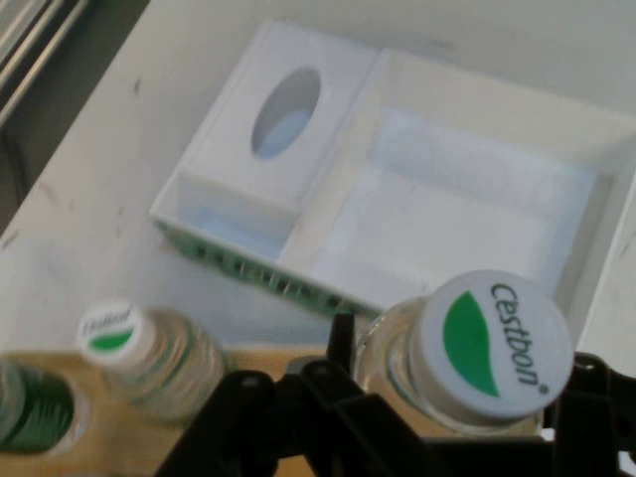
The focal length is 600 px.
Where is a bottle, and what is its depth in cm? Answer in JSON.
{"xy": [162, 365], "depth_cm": 30.1}
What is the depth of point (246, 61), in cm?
48.5
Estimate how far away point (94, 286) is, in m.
0.50
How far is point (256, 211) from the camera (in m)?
0.45
